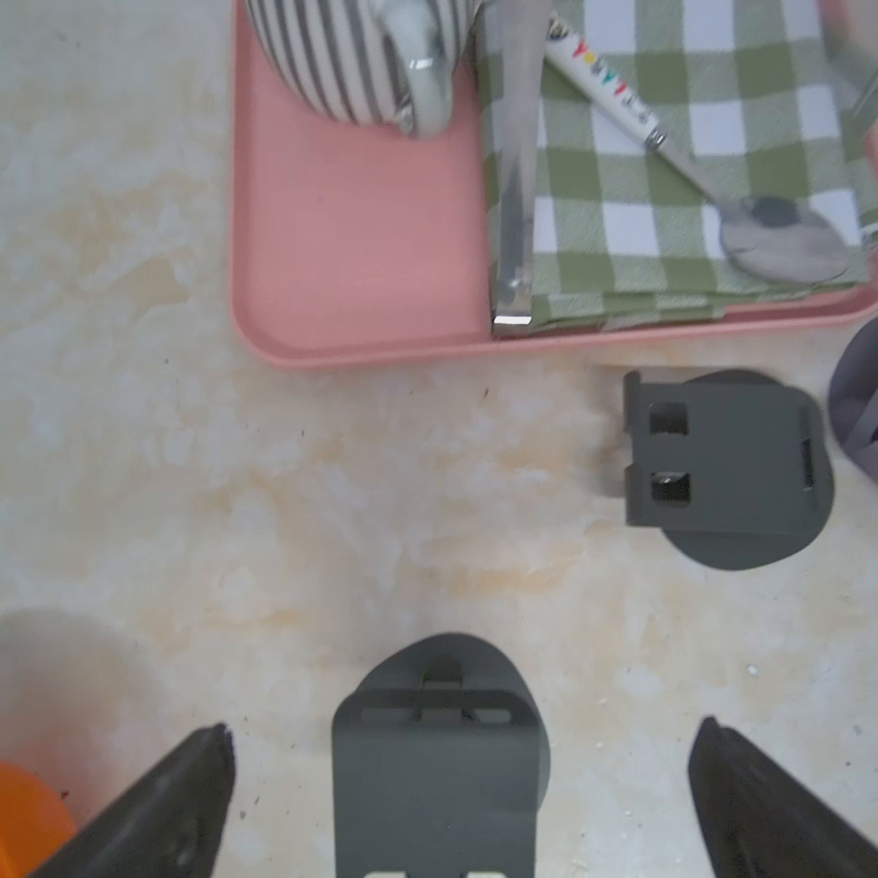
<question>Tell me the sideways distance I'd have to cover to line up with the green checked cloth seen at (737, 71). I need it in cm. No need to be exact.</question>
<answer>14 to the right</answer>
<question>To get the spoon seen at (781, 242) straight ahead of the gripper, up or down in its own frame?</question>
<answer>up</answer>
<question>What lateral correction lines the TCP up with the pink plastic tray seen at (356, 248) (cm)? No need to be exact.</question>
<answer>4 to the left</answer>
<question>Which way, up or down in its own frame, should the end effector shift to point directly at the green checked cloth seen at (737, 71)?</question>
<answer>up</answer>
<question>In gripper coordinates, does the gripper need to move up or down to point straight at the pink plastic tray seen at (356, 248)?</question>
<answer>up</answer>
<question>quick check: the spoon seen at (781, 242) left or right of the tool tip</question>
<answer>right</answer>
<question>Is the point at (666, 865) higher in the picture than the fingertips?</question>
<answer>no</answer>
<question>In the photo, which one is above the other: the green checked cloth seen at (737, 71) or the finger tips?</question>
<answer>the green checked cloth seen at (737, 71)</answer>
